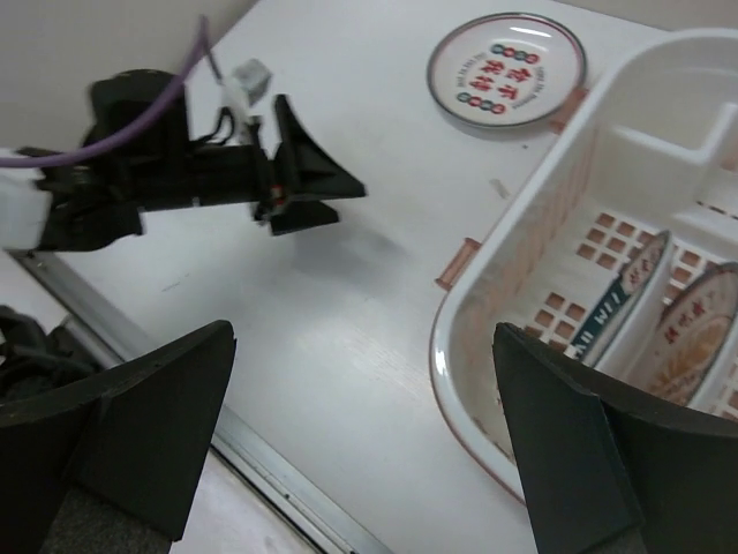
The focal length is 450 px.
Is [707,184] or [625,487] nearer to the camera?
[625,487]

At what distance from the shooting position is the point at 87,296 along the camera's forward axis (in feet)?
1.953

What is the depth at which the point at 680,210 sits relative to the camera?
440mm

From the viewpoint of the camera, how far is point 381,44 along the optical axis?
668 mm

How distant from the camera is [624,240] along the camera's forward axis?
1.540 feet

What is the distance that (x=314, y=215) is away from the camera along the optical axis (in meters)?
0.518

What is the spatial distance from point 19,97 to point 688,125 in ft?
2.568

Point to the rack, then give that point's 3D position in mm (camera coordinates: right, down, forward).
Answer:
[542, 277], at (168, 4, 464)

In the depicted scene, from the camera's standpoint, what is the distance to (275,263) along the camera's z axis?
0.554m

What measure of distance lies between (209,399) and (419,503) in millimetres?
353

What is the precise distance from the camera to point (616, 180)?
0.453 metres

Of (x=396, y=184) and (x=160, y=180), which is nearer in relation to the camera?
(x=160, y=180)

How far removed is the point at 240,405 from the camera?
493 mm

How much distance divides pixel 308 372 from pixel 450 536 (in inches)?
8.28

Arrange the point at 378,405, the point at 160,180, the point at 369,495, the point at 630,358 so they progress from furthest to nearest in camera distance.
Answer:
1. the point at 378,405
2. the point at 369,495
3. the point at 160,180
4. the point at 630,358

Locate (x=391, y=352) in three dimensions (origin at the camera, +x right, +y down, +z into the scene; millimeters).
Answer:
(13, 84, 482)

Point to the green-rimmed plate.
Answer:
(623, 302)

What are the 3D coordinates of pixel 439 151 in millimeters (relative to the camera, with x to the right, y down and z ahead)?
(77, -154, 571)

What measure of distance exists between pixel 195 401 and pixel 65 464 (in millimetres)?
49

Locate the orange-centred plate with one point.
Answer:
(698, 329)
